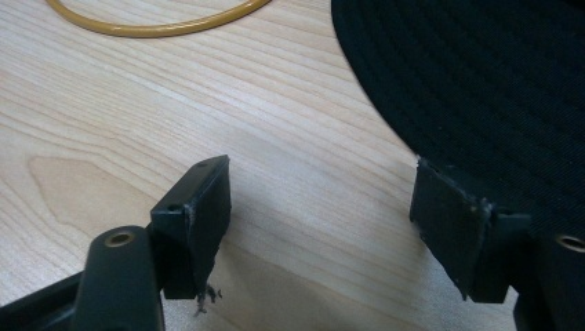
**At what distance from the camera does the spot at pixel (182, 208) appear (cm)? Tell me briefly.**
Estimated at 6.5 centimeters.

**how far away is the spot at pixel (462, 72) from the camera in this shot
[cm] Tell me briefly.**
Somewhere near 12.7 centimeters.

**What is the depth value of the spot at pixel (566, 215) (cm)? Tell me briefly.**
Close to 10.1 centimeters.

**Which is closest to the camera between the spot at pixel (152, 127) and the spot at pixel (435, 182)? Tell me briefly.**
Should be the spot at pixel (435, 182).

